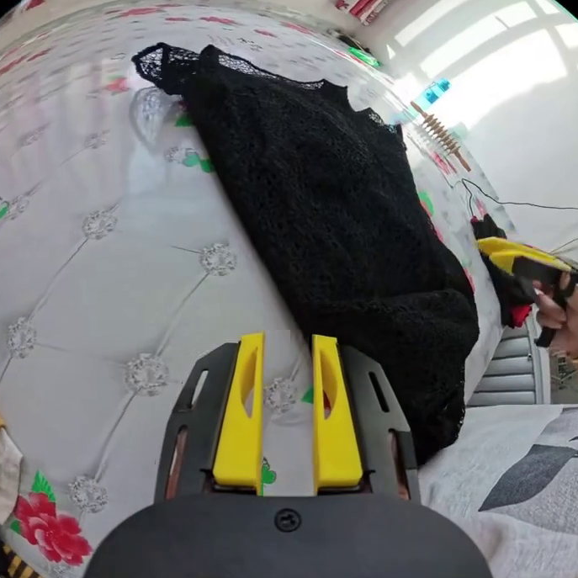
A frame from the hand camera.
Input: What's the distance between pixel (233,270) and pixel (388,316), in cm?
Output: around 16 cm
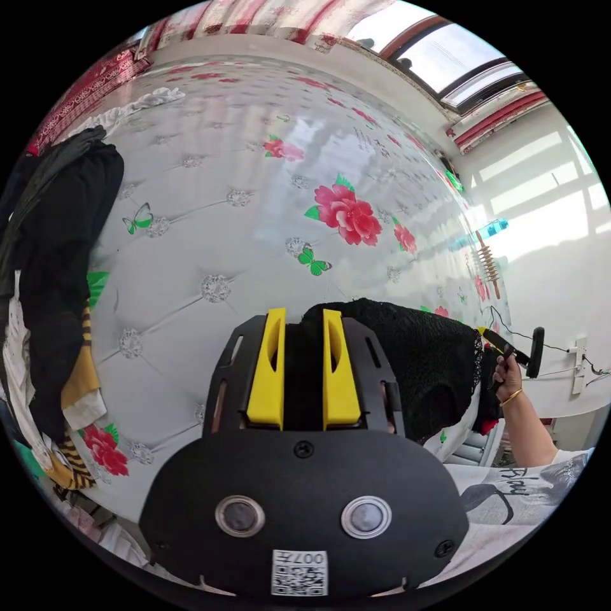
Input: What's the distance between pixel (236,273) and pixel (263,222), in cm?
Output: around 8 cm
